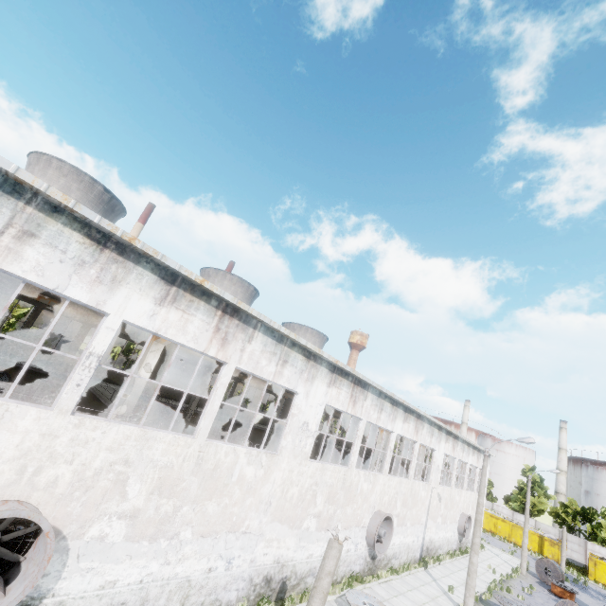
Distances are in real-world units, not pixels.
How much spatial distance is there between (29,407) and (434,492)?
1092 inches

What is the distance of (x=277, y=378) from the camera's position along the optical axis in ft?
41.0

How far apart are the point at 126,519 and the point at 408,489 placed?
1912 cm

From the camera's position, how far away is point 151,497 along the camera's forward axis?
895 cm

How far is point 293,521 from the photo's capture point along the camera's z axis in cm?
1316

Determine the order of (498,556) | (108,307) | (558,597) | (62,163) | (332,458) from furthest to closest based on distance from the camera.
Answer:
1. (62,163)
2. (332,458)
3. (498,556)
4. (558,597)
5. (108,307)

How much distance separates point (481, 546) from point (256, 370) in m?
39.8

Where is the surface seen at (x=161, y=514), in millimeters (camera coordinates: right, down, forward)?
(-4285, 6406, 9172)

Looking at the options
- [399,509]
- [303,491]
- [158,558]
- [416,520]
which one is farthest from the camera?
[416,520]

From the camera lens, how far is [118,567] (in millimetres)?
8359

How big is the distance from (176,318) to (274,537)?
996cm

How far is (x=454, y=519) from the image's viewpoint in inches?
1117

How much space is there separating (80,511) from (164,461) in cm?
213

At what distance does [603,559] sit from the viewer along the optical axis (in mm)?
38750

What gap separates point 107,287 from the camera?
8125 millimetres

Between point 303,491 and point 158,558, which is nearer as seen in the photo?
point 158,558

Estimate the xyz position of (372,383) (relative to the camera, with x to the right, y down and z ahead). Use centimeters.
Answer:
(389, 453, 1695)

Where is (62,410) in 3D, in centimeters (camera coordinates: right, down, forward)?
(-592, 264, 745)

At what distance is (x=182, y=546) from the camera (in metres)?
9.64

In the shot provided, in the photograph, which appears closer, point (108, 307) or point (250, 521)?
point (108, 307)

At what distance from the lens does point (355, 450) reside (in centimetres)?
1659

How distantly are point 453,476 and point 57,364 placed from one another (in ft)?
113

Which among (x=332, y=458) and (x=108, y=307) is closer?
(x=108, y=307)
